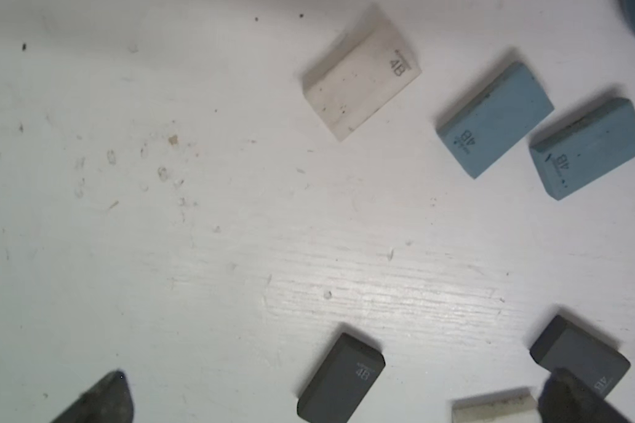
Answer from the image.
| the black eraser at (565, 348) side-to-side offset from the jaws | 4.4 in right |
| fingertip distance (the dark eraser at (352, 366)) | 4.5 in |
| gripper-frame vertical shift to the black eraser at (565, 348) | 3.3 in down |
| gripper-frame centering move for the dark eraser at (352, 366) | 0.2 in right and 3.4 in down |
